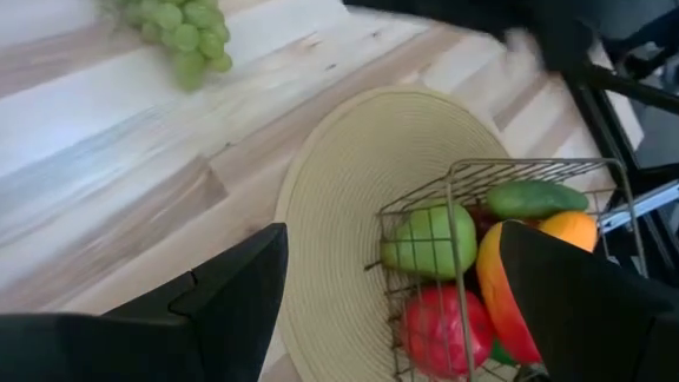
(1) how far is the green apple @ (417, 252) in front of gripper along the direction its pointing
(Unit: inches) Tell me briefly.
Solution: It's 8.0 in.
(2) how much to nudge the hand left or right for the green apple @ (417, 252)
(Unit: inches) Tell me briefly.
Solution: 1.6 in to the right or so.
